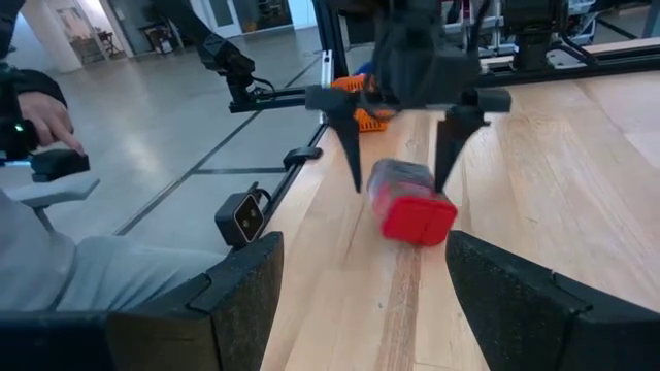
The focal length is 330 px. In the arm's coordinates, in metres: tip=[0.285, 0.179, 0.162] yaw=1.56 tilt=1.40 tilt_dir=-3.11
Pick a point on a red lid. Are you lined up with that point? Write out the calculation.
Red lid: pixel (419, 218)
Where the gripper would land, going straight down: below the image
Offset right in the image ≈ 0.042 m
Offset up in the image ≈ 0.165 m
Image right, in the arm's axes = (cos(yaw), sin(yaw)) = (cos(1.56), sin(1.56)) = (0.011, 1.000)
Image up, in the arm's axes = (-sin(yaw), cos(yaw)) = (-1.000, 0.011)
Move = offset right · image right + offset up · image up = 0.042 · (0.011, 1.000) + 0.165 · (-1.000, 0.011) = (-0.165, 0.044) m
New position = tip + move = (0.285, 0.179) + (-0.165, 0.044) = (0.120, 0.223) m
Distance to move = √((-0.165)² + 0.044²) = 0.171 m
Lined up (within 0.02 m)? 0.171 ≥ 0.02, so no
